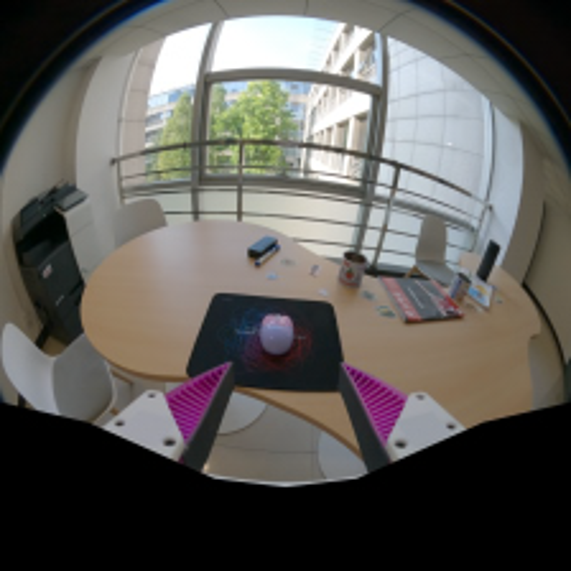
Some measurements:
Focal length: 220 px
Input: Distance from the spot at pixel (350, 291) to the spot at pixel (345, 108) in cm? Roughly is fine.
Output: 165
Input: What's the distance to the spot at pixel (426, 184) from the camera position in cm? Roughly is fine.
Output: 162
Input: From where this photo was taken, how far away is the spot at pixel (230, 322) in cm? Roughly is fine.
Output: 48
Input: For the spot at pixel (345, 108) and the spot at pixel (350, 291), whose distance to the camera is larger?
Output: spot at pixel (345, 108)
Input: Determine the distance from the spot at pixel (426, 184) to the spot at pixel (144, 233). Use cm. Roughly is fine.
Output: 230
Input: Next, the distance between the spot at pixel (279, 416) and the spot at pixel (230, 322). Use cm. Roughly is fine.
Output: 81
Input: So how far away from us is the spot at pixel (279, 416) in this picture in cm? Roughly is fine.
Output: 101
